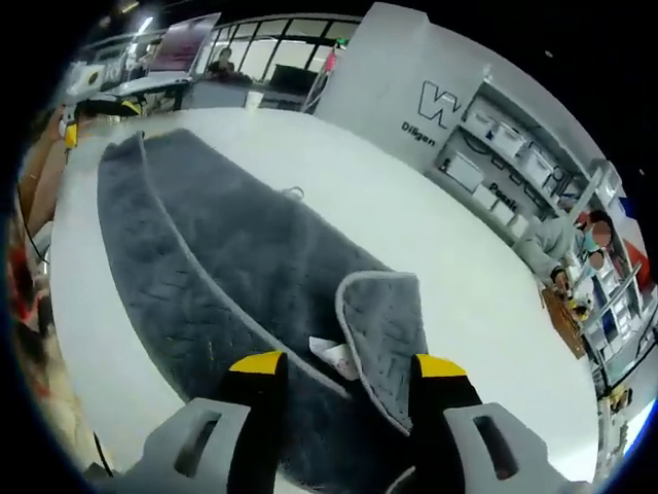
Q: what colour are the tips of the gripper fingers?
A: The gripper fingertips are yellow.
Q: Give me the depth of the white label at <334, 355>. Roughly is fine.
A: About 150 mm.
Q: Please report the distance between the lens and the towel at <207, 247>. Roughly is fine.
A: About 187 mm.
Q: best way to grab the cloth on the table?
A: pinch the folded-over corner
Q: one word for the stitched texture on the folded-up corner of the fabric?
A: quilted
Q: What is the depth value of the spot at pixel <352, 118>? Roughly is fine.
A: About 2379 mm.
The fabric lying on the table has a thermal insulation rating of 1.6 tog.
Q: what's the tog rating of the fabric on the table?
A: 1.6 tog
